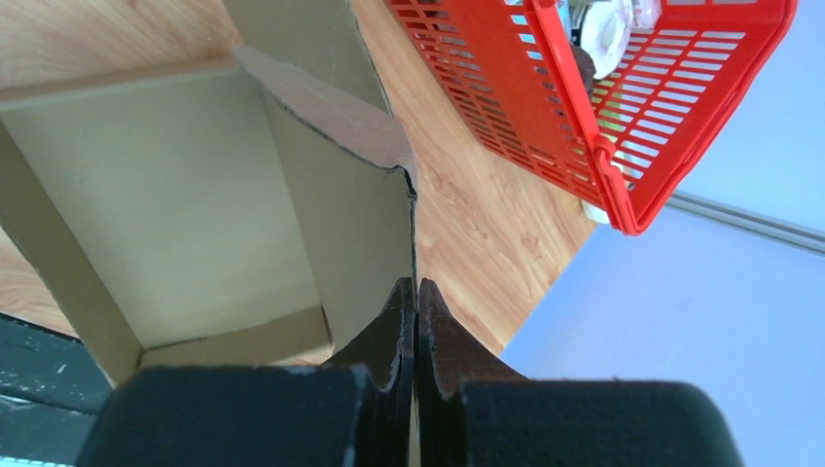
If the gripper were to line up with the box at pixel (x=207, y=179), would it shift left or right? -> Left, as far as I can tell.
Give the along-axis distance from the fingertip plane to the box. Measure in cm. -> That'd be 20.0 centimeters.
